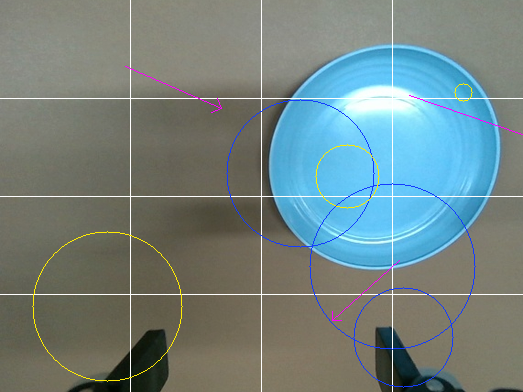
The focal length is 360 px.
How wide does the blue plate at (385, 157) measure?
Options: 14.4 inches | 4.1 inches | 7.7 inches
7.7 inches
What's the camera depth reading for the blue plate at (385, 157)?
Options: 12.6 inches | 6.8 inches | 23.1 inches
12.6 inches
